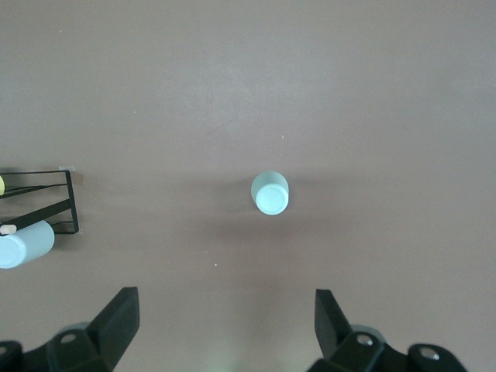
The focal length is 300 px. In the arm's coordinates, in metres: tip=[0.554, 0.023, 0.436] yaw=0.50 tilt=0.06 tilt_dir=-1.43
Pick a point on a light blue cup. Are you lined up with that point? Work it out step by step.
Light blue cup: at (269, 186)
Spot straight below the gripper: (246, 180)
Error right in the picture ≈ 0.040 m
Error up in the picture ≈ 0.002 m
Picture right, in the arm's axes = (cos(yaw), sin(yaw)) = (cos(0.50), sin(0.50)) = (0.878, 0.479)
Picture up, in the arm's axes = (-sin(yaw), cos(yaw)) = (-0.479, 0.878)
Move = error right × picture right + error up × picture up = 0.040 × (0.878, 0.479) + 0.002 × (-0.479, 0.878) = (0.034, 0.021) m
New position = tip + move = (0.554, 0.023) + (0.034, 0.021) = (0.588, 0.044) m
Length of the move = √(0.034² + 0.021²) = 0.040 m
Lined up (within 0.02 m)? 0.040 ≥ 0.02, so no
